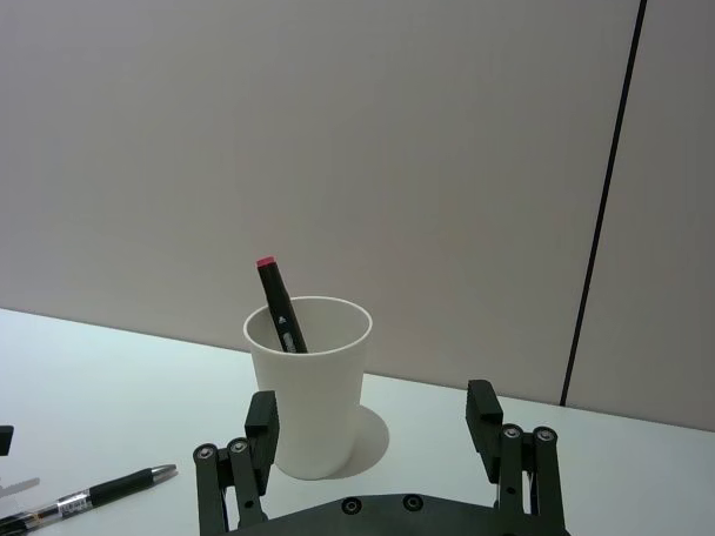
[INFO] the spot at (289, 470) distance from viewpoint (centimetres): 33
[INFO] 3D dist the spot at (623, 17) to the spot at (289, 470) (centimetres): 38
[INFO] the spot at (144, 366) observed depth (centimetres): 47
